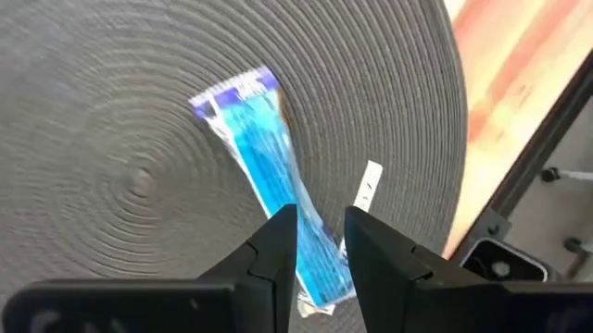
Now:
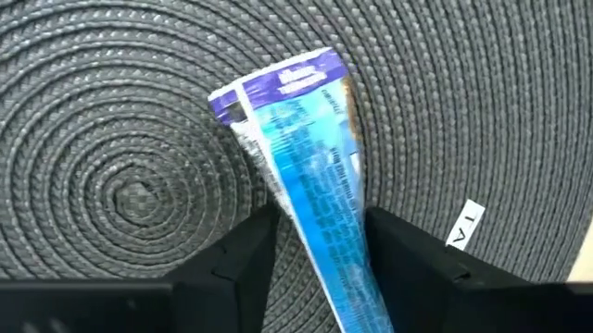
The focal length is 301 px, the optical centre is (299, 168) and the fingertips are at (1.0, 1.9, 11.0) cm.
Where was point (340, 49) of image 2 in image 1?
[272, 67]
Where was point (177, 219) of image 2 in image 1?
[170, 192]
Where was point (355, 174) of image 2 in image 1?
[288, 152]
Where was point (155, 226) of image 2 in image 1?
[155, 197]
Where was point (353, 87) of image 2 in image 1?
[282, 95]
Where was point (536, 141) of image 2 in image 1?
[411, 118]
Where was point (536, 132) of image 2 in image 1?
[410, 112]
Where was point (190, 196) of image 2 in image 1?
[178, 175]
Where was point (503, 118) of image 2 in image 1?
[385, 106]
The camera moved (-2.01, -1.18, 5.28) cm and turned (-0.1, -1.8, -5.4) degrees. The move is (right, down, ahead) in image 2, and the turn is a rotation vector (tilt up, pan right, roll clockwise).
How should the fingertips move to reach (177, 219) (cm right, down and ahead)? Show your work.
Same point in image 1: (170, 192)
Lens distortion: small
Without the rotation = (170, 192) rotated by (0.1, 1.8, 5.4) degrees = (179, 180)
Disparity in y = 180 - 219 = -39 px
Pixels from centre = 180 - 168 = 12 px
Depth = (focal length * move down - pixels from centre * move ahead) / disparity = (301 * (-1.18) - 12 * 5.28) / (-39) = (-355.18 - 63.36) / (-39) = -418.54 / (-39) = 10.7 cm
Right of the camera = (x - centre x) * depth / focal length = (177 - 299) * 10.7 / 301 = -4.3 cm
Down from the camera = (y - centre y) * depth / focal length = (219 - 168) * 10.7 / 301 = 1.8 cm
Offset = (right, down, depth) - fingertips = (-4.3, 1.8, 10.7) - (1.0, 1.9, 11.0) = (-5.3, -0.1, -0.3) cm
Would closing now pinch that exact spot? no
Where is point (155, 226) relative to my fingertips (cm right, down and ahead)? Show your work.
Same point in image 1: (155, 197)
Lens distortion: small
Without the rotation = (155, 197) rotated by (0.1, 1.8, 5.4) degrees = (164, 183)
Disparity in y = 183 - 226 = -43 px
Pixels from centre = 183 - 168 = 15 px
Depth = (focal length * move down - pixels from centre * move ahead) / disparity = (301 * (-1.18) - 15 * 5.28) / (-43) = (-355.18 - 79.2) / (-43) = -434.38 / (-43) = 10.1 cm
Right of the camera = (x - centre x) * depth / focal length = (155 - 299) * 10.1 / 301 = -4.8 cm
Down from the camera = (y - centre y) * depth / focal length = (226 - 168) * 10.1 / 301 = 1.9 cm
Offset = (right, down, depth) - fingertips = (-4.8, 1.9, 10.1) - (1.0, 1.9, 11.0) = (-5.8, 0.0, -0.9) cm
Would closing now pinch that exact spot? no
